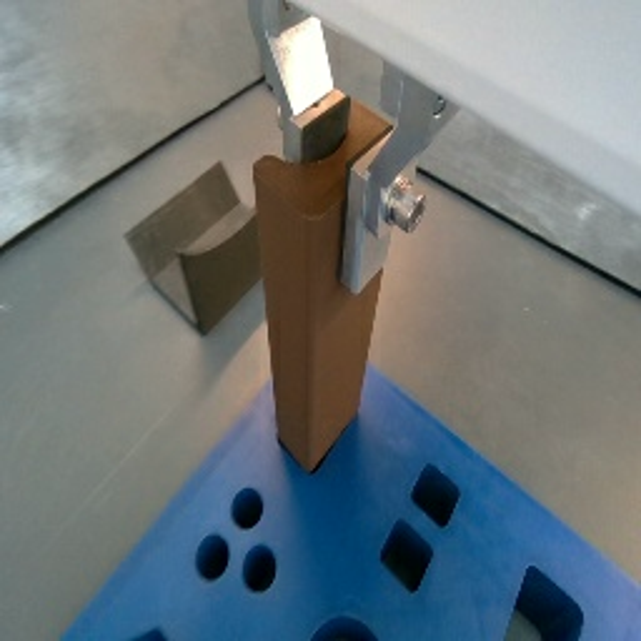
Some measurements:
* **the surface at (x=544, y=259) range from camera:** 39.1 cm
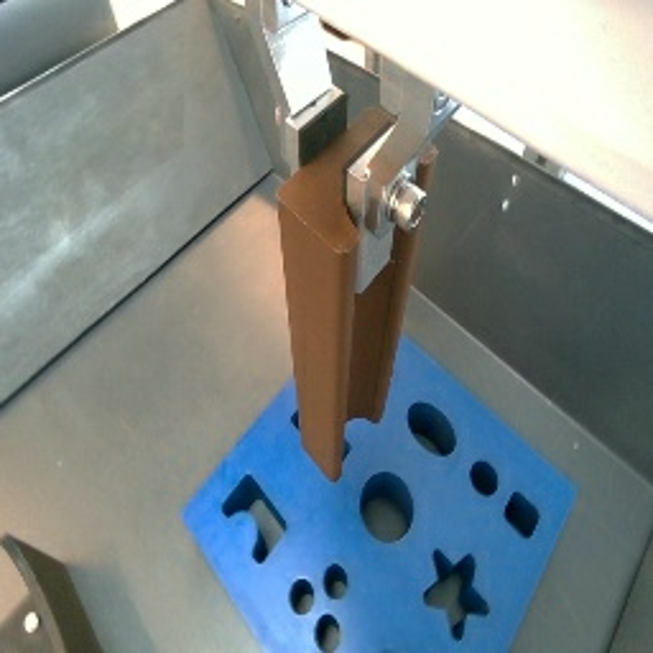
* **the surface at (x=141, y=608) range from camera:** 34.0 cm
